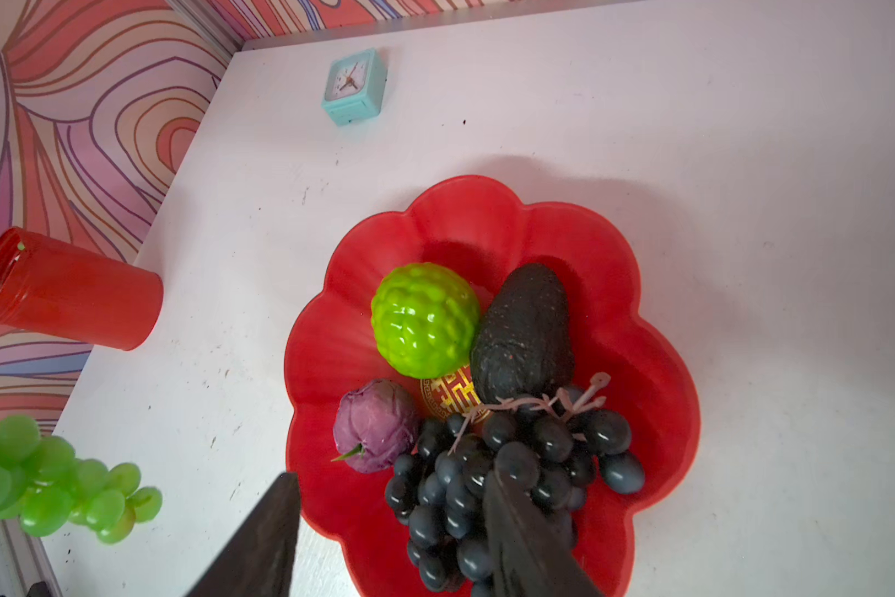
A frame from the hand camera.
| nearest to cam (the fruit bowl at (469, 229)|the bumpy green ball at (425, 302)) | The bumpy green ball. |
| nearest to cam (the small purple fruit at (377, 417)|the blackish avocado at (521, 351)) | The blackish avocado. |
| the bumpy green ball at (425, 302) / the small purple fruit at (377, 417) distance | 77 mm. |
| the small purple fruit at (377, 417) est. width | 59 mm. |
| 3D distance between the blackish avocado at (521, 351) and the fruit bowl at (469, 229) | 102 mm. |
